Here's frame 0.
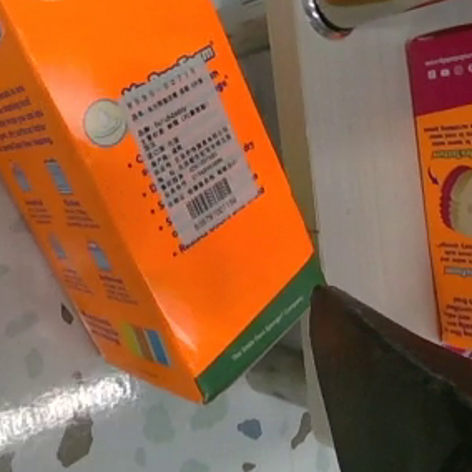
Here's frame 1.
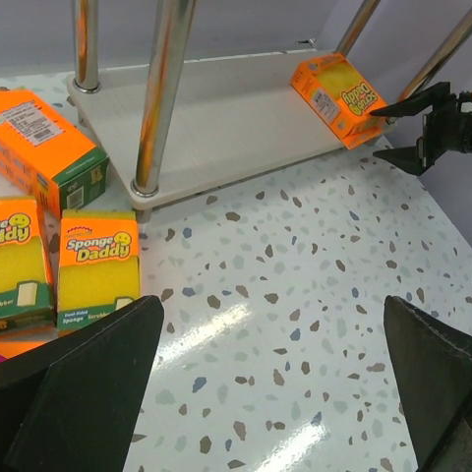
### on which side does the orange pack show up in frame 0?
Left

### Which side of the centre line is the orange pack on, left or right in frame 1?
Right

